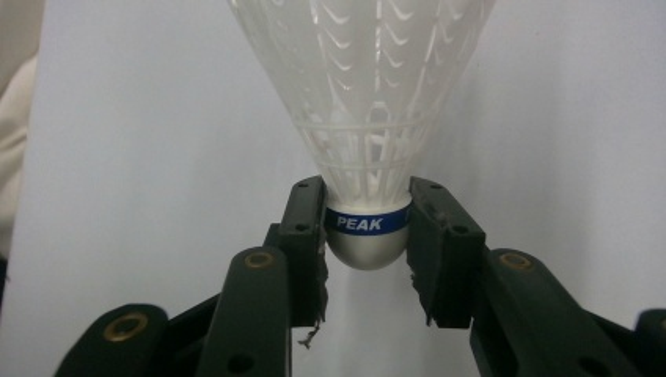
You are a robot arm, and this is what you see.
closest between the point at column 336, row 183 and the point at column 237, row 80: the point at column 336, row 183
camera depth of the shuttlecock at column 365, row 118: 7.0 centimetres
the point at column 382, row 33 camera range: 6.0 centimetres
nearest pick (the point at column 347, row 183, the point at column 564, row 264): the point at column 347, row 183
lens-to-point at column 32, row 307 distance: 16.2 centimetres
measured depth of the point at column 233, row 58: 16.6 centimetres
